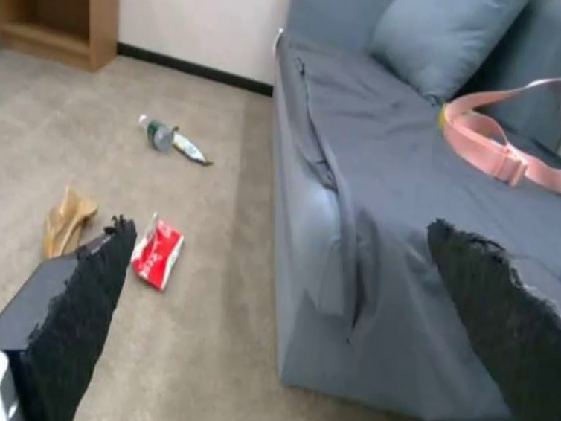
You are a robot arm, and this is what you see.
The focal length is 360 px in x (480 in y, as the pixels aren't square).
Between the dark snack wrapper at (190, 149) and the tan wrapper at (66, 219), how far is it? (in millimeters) approximately 525 millimeters
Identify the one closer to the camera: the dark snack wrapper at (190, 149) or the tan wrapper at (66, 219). the tan wrapper
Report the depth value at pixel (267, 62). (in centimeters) approximately 191.2 centimeters
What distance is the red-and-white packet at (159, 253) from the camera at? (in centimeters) approximately 80.0 centimeters
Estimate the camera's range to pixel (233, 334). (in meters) approximately 0.723 meters
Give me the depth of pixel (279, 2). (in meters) approximately 1.815 meters
